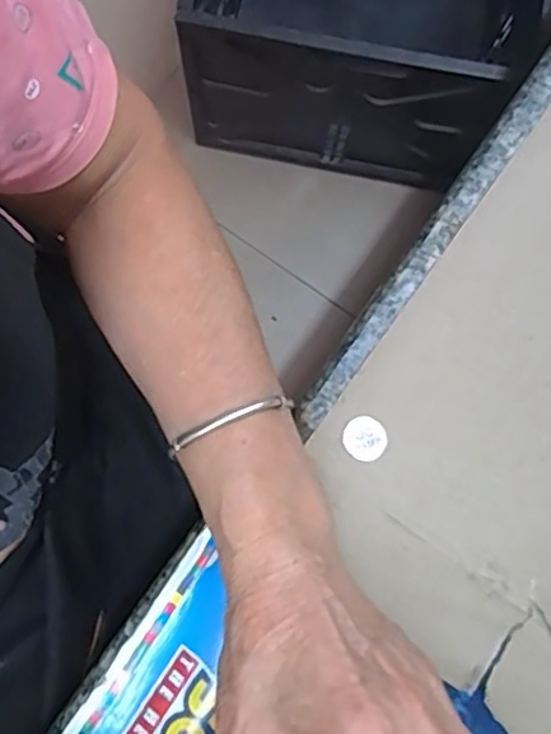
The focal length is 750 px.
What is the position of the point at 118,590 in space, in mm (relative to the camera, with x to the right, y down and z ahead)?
(-102, 143, 501)

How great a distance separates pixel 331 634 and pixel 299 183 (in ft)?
3.013

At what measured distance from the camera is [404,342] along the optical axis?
37.8cm

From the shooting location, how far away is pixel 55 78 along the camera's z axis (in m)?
0.271

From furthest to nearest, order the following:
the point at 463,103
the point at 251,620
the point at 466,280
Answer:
the point at 463,103
the point at 466,280
the point at 251,620

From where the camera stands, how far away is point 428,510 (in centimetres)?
36.3

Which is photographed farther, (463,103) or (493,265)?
(463,103)

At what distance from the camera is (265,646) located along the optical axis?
29.2 cm

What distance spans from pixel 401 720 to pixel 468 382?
0.524 ft

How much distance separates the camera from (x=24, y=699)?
18.31 inches

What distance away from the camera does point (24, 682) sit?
0.469m

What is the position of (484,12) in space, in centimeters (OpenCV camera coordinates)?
(31.1, -52.8, 106.9)

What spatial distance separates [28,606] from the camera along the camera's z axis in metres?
0.489

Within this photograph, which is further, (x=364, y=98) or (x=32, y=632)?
(x=364, y=98)

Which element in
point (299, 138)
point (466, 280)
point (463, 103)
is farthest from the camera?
point (299, 138)

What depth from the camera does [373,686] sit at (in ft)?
0.921

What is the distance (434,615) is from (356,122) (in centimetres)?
76.9

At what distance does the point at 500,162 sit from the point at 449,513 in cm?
18.3

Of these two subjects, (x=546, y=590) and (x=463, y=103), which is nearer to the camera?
(x=546, y=590)

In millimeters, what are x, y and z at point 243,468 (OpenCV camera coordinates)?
(-13, 41, 316)

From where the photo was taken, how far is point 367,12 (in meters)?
1.104

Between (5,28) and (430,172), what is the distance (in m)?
0.912

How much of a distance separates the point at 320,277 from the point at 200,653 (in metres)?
0.803
